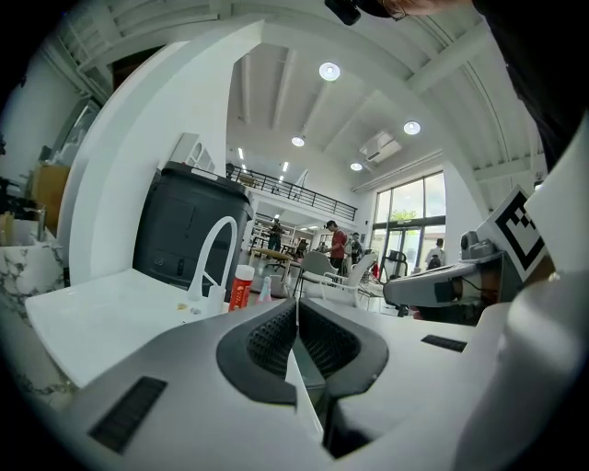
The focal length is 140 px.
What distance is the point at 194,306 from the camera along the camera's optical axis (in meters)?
0.411

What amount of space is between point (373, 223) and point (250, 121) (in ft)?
24.410

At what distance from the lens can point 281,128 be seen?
5.544 m

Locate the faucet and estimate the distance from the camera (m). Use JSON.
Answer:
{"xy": [197, 280], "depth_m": 0.223}

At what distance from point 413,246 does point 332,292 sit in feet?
16.924

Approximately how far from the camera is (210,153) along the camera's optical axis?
6.991 ft

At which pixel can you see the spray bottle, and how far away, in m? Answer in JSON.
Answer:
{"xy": [266, 291], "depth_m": 0.434}

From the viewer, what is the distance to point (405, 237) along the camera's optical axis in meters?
4.707

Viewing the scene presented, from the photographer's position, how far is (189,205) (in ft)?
1.871

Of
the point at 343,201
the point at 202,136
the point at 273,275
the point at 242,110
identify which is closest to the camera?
the point at 202,136

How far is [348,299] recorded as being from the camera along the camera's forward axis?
1087 millimetres

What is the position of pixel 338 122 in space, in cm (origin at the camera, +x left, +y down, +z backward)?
(-166.5, -428.3, -438.9)

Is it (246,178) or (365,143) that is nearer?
(365,143)

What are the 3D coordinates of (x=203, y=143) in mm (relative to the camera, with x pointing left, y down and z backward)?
(1416, -1403, -1714)

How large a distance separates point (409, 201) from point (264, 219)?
6.265 meters

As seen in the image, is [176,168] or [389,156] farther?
[389,156]

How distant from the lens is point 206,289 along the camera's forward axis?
62.0 centimetres

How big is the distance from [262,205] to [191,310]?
6.031m

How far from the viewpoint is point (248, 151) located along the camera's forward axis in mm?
5494
